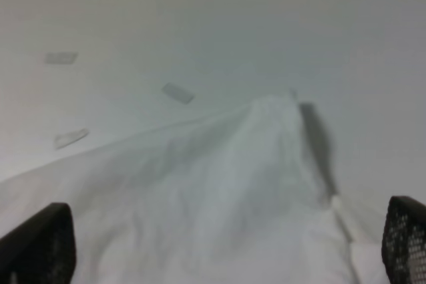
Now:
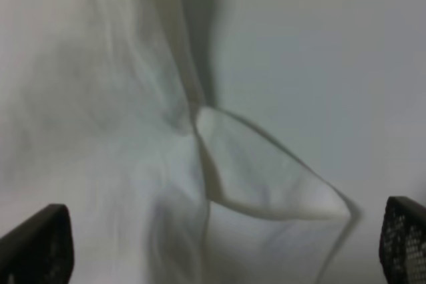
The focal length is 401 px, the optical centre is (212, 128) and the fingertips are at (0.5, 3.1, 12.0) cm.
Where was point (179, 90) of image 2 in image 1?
[321, 185]
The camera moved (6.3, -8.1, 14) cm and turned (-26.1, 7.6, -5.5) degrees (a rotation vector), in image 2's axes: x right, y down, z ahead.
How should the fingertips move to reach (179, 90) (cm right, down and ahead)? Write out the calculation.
Match in image 1: (321, 185)
Lens distortion: small
Corrected for the turn = (321, 185) rotated by (26.1, -7.6, 5.5) degrees = (271, 7)
Shift in x = 271 - 179 = 92 px
Pixels from centre = 271 - 212 = 59 px
Depth = (focal length × move right - pixels from centre × move ahead) / shift = (401 × 6.3 - 59 × 14) / 92 = (2526.3 - 826) / 92 = 1700.3 / 92 = 18.5 cm
Right of the camera = (x - centre x) × depth / focal length = (179 - 212) × 18.5 / 401 = -1.5 cm
Down from the camera = (y - centre y) × depth / focal length = (90 - 128) × 18.5 / 401 = -1.8 cm
Offset = (right, down, depth) - fingertips = (-1.5, -1.8, 18.5) - (0.5, 3.1, 12.0) = (-2.0, -4.9, 6.5) cm
Between the fingers? no
